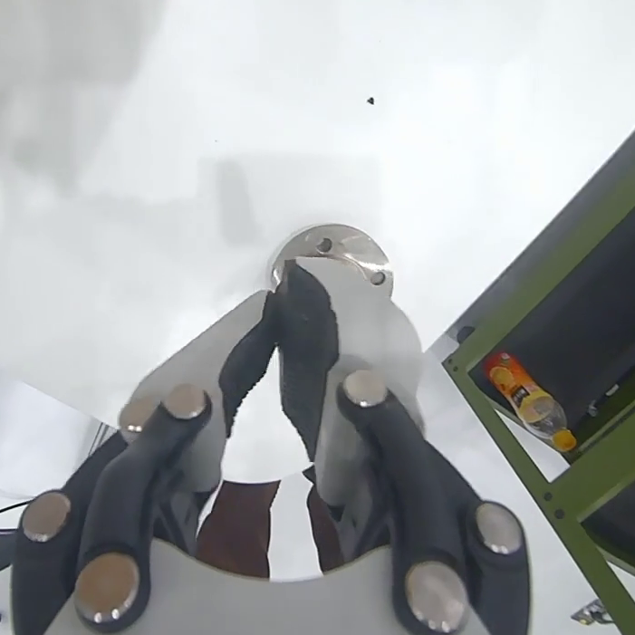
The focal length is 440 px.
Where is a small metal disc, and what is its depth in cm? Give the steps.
Location: (352, 247)
Endpoints: (276, 254), (388, 260)
Apparent span = √((388 - 276)² + (260 - 254)²) = 112 px
True span ≈ 5.1 cm
Depth = focal length · true span / apparent span = 440 · 5.1 / 112 = 20.0 cm
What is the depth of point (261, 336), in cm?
11.3
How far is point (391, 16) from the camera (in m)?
0.16
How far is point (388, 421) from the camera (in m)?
0.08
